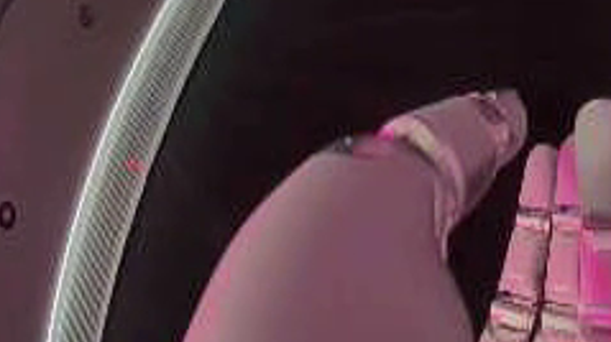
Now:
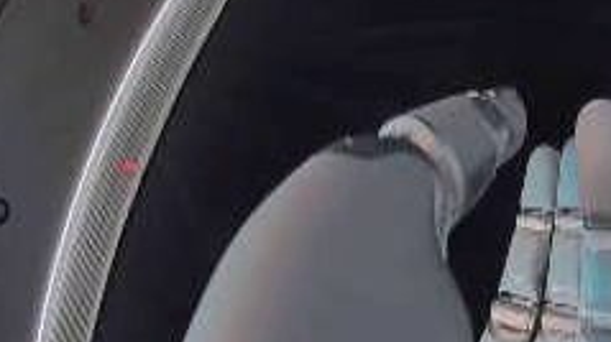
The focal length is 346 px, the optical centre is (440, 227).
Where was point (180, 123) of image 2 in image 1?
[183, 122]
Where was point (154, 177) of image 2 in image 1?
[159, 177]
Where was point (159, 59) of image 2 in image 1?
[161, 60]
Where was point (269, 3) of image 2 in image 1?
out of view
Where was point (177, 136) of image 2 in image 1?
[181, 135]
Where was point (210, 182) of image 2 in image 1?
[215, 178]
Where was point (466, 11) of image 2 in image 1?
out of view
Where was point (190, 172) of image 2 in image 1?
[195, 169]
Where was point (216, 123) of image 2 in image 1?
[219, 120]
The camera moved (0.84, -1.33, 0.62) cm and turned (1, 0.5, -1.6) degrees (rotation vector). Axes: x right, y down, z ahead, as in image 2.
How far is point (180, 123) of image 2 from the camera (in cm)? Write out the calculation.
Same point in image 1: (183, 122)
Lens distortion: too large to triangulate
Estimated depth ≈ 107.4 cm
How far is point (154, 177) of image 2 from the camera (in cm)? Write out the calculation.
Same point in image 1: (159, 177)
Lens distortion: too large to triangulate
Estimated depth ≈ 104.1 cm
